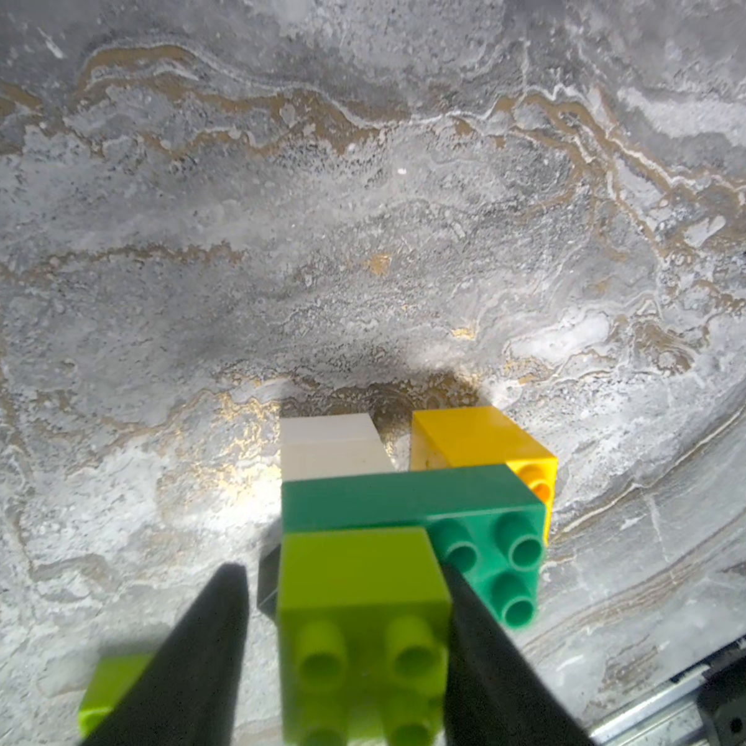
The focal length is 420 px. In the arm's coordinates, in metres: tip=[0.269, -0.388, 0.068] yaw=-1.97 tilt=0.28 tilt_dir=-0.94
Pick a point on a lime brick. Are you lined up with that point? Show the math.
Lime brick: pixel (365, 597)
Where the gripper would land: (339, 592)
Gap right in the picture ~ 0.002 m
Gap up in the picture ~ 0.019 m
Picture right, in the arm's axes = (cos(yaw), sin(yaw)) = (cos(-1.97), sin(-1.97)) = (-0.389, -0.921)
Picture up, in the arm's axes = (-sin(yaw), cos(yaw)) = (0.921, -0.389)
Move = gap right * picture right + gap up * picture up = 0.002 * (-0.389, -0.921) + 0.019 * (0.921, -0.389) = (0.017, -0.009) m
New position = tip + move = (0.269, -0.388) + (0.017, -0.009) = (0.286, -0.397) m
Distance to move = sqrt(0.017**2 + (-0.009)**2) = 0.019 m
Lined up (within 0.02 m)? 0.019 < 0.02, so yes
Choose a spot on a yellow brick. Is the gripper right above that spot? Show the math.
Yellow brick: pixel (469, 436)
Where the gripper would land: (339, 592)
Gap right in the picture ~ 0.047 m
Gap up in the picture ~ 0.018 m
Picture right, in the arm's axes = (cos(yaw), sin(yaw)) = (cos(-1.97), sin(-1.97)) = (-0.389, -0.921)
Picture up, in the arm's axes = (-sin(yaw), cos(yaw)) = (0.921, -0.389)
Move = gap right * picture right + gap up * picture up = 0.047 * (-0.389, -0.921) + 0.018 * (0.921, -0.389) = (-0.002, -0.050) m
New position = tip + move = (0.269, -0.388) + (-0.002, -0.050) = (0.267, -0.438) m
Distance to move = sqrt((-0.002)**2 + (-0.050)**2) = 0.050 m
Lined up (within 0.02 m)? 0.050 >= 0.02, so no
